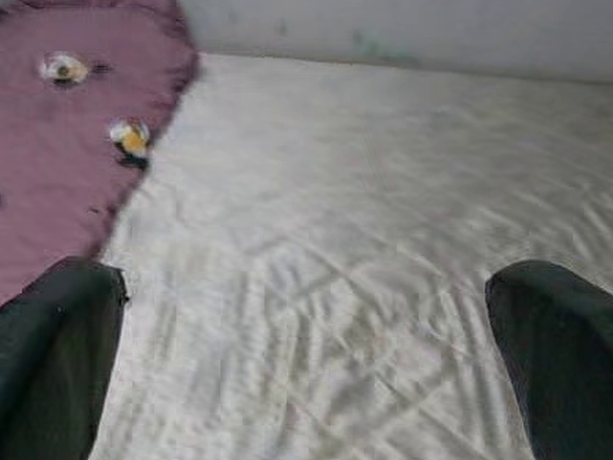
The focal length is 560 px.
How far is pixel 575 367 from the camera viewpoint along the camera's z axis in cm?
8.0

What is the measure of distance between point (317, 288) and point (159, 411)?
252mm

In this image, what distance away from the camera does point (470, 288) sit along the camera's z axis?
0.734 metres

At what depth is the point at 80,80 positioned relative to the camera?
1.081 m

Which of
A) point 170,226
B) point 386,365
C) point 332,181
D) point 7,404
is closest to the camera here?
point 7,404

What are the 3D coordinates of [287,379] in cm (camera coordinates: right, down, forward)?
(-2.1, 15.6, 58.6)

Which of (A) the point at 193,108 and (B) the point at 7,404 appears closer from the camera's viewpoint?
(B) the point at 7,404

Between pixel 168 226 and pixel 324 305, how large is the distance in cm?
25.5

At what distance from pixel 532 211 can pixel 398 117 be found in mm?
348

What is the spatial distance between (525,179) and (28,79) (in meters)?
0.926

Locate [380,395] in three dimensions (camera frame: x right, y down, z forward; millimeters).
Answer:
(75, 170, 580)

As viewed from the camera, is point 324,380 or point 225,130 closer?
point 324,380

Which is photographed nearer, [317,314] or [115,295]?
[115,295]

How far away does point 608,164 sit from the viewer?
3.444 feet

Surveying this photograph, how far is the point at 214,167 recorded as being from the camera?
92.1 cm

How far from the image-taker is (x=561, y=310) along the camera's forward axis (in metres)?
0.084

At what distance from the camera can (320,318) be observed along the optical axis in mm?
663

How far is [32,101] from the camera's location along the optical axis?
0.996 metres

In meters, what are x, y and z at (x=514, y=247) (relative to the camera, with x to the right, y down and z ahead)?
(0.291, 0.025, 0.818)

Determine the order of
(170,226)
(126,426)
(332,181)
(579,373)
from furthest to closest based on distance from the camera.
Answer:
(332,181) > (170,226) > (126,426) > (579,373)

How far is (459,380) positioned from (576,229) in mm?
388

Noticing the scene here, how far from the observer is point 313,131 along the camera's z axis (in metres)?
1.052

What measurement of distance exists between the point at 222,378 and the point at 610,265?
0.561m
